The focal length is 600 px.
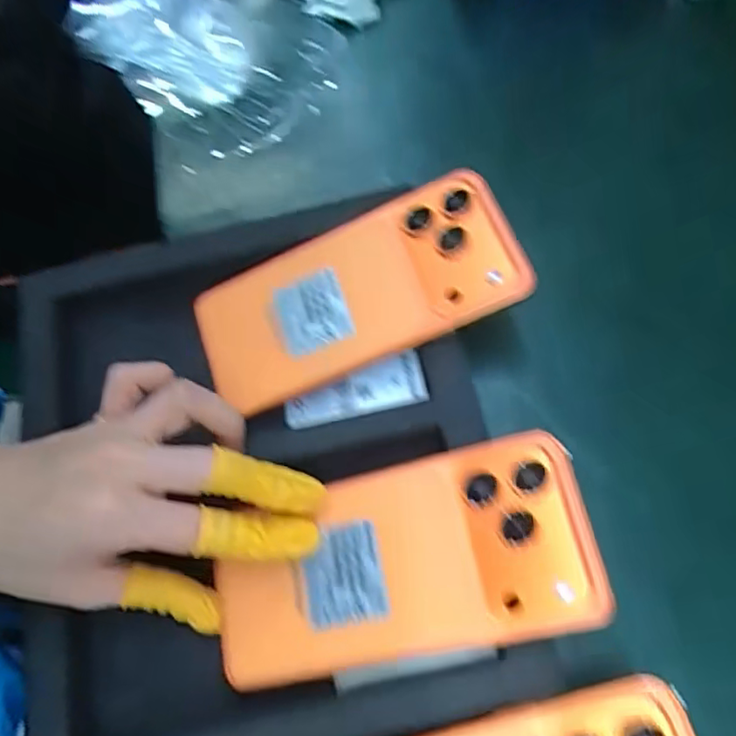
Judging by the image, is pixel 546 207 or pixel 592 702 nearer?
pixel 592 702

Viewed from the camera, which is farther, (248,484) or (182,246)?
(182,246)

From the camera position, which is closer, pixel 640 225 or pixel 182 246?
pixel 182 246

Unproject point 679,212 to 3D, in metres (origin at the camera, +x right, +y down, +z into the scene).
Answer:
(0.284, -0.142, 0.543)

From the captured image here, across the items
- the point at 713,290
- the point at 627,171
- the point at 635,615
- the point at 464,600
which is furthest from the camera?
the point at 713,290

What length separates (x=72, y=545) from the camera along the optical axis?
0.227 meters

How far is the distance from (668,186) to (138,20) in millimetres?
437

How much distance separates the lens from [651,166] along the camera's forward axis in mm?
499

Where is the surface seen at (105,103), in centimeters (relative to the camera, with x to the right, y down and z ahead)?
(-16.4, -16.5, 37.2)

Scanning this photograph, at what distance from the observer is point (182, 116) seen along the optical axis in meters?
0.363

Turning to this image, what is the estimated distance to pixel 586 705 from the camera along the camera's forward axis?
21.7 cm

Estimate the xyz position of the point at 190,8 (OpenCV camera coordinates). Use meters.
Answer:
(-0.115, -0.234, 0.388)

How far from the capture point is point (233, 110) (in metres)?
0.376

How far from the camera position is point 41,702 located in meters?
0.256

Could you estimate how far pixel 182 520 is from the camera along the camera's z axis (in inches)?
9.44

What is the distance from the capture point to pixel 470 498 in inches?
9.94

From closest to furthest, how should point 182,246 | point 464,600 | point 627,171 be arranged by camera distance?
point 464,600 → point 182,246 → point 627,171

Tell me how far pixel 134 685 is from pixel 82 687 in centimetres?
2.1

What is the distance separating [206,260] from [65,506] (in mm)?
141

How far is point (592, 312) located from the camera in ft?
2.066

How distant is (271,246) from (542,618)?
8.47 inches

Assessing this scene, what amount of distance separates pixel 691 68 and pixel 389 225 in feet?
0.957

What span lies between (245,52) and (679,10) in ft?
0.927
